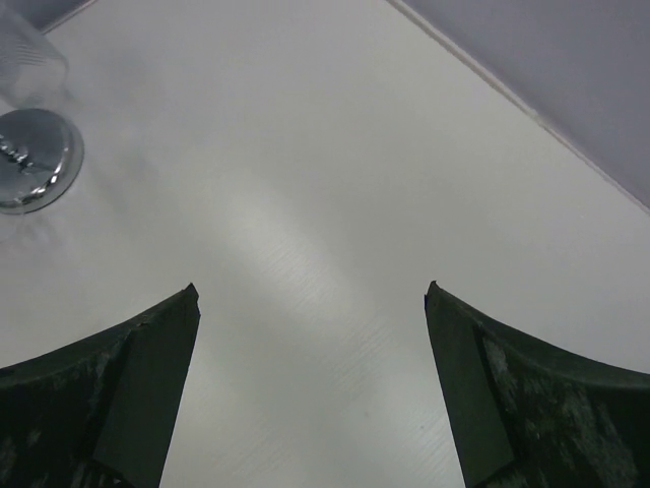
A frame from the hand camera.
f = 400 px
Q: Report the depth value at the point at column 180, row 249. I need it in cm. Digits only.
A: 46.8
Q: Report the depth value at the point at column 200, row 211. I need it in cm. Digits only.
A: 48.0
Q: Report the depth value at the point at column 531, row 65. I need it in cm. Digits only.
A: 45.6
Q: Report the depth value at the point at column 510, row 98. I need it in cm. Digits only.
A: 49.9
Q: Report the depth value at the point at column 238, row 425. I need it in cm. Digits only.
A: 40.5
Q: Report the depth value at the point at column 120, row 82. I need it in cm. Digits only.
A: 54.9
